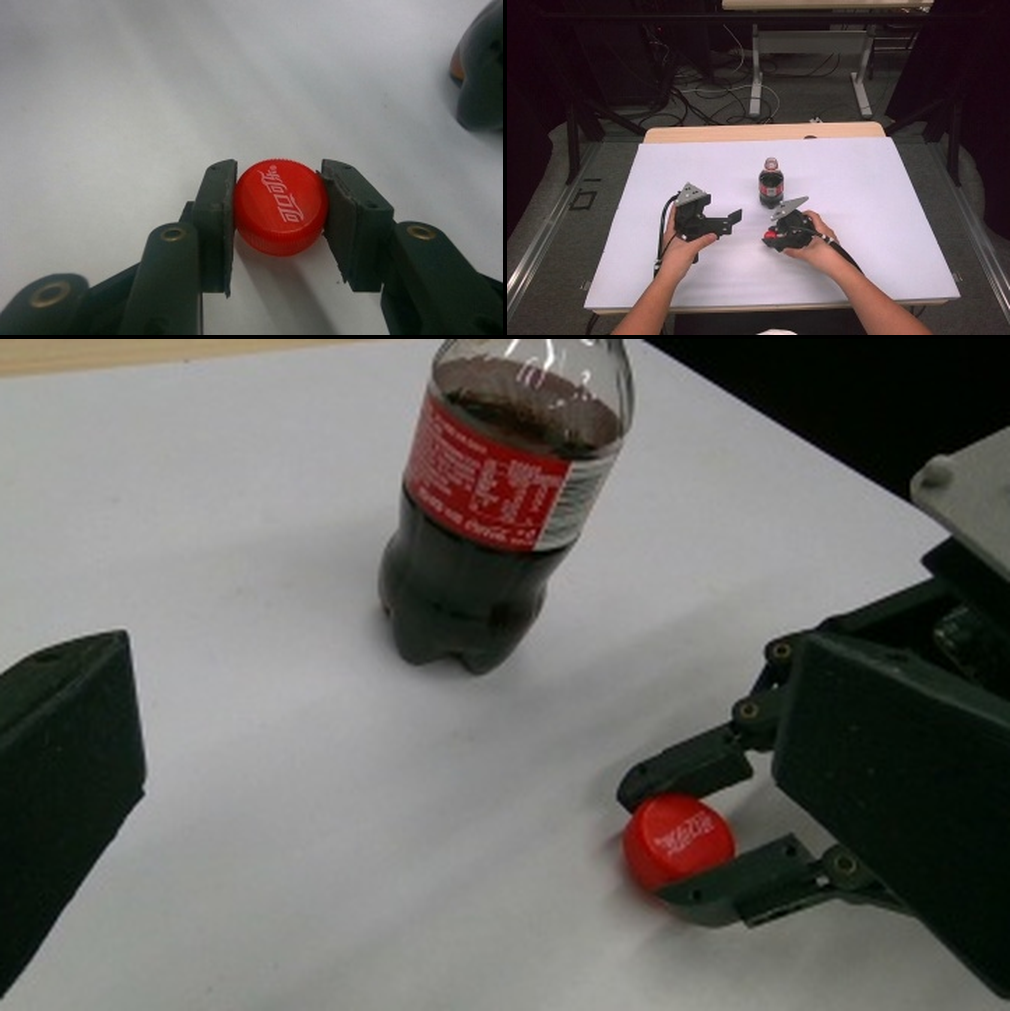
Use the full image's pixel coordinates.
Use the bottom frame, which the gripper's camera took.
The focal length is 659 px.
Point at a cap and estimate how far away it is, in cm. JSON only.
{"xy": [678, 836], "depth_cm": 19.6}
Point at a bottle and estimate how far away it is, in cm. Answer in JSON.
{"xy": [501, 513], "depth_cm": 19.9}
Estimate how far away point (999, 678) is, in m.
0.163
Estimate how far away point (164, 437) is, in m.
0.315
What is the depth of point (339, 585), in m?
0.272
